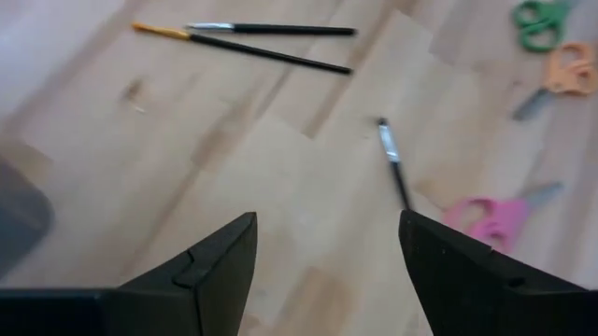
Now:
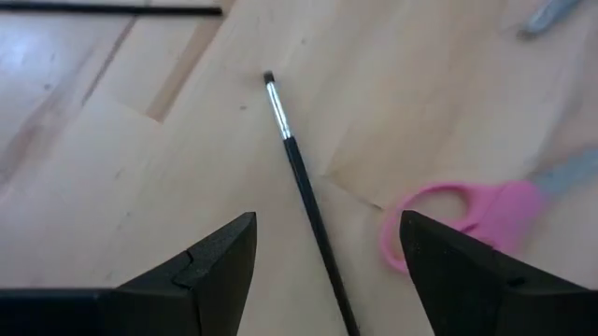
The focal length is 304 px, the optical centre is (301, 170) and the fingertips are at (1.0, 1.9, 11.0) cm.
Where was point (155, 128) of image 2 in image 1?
[308, 143]
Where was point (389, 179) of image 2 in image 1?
[448, 192]
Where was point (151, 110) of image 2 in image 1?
[305, 131]
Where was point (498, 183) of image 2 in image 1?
[505, 199]
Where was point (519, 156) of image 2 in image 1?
[515, 184]
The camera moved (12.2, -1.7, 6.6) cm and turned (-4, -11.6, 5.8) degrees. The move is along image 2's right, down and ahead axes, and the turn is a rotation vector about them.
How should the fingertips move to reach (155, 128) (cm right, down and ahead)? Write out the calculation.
Same point in image 1: (308, 143)
Lens distortion: small
With the camera's turn undone = (308, 143) rotated by (4, 11.6, -5.8) degrees = (367, 117)
Parallax in x = 367 − 155 = 212 px
Pixels from centre = 367 − 301 = 66 px
Depth = (focal length × move right − pixels from centre × move ahead) ÷ parallax = (304 × 12.2 − 66 × 6.6) ÷ 212 = (3708.8 − 435.6) ÷ 212 = 3273.2 ÷ 212 = 15.4 cm
Right of the camera = (x − centre x) × depth ÷ focal length = (155 − 301) × 15.4 ÷ 304 = -7.4 cm
Down from the camera = (y − centre y) × depth ÷ focal length = (128 − 170) × 15.4 ÷ 304 = -2.1 cm
From the fingertips = (right, down, depth) − fingertips = (-7.4, -2.1, 15.4) − (1.0, 1.9, 11.0) = (-8.4, -4.0, 4.4) cm
Between the fingers? no
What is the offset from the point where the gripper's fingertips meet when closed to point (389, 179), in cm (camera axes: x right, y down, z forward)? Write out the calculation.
Same point in image 1: (448, 192)
Lens distortion: small
With the camera's turn undone = (448, 192) rotated by (4, 11.6, -5.8) degrees = (534, 152)
Parallax in x = 534 − 389 = 145 px
Pixels from centre = 534 − 301 = 233 px
Depth = (focal length × move right − pixels from centre × move ahead) ÷ parallax = (304 × 12.2 − 233 × 6.6) ÷ 145 = (3708.8 − 1537.8) ÷ 145 = 2171 ÷ 145 = 15.0 cm
Right of the camera = (x − centre x) × depth ÷ focal length = (389 − 301) × 15.0 ÷ 304 = 4.3 cm
Down from the camera = (y − centre y) × depth ÷ focal length = (179 − 170) × 15.0 ÷ 304 = 0.4 cm
From the fingertips = (right, down, depth) − fingertips = (4.3, 0.4, 15.0) − (1.0, 1.9, 11.0) = (3.3, -1.5, 4.0) cm
Between the fingers? no
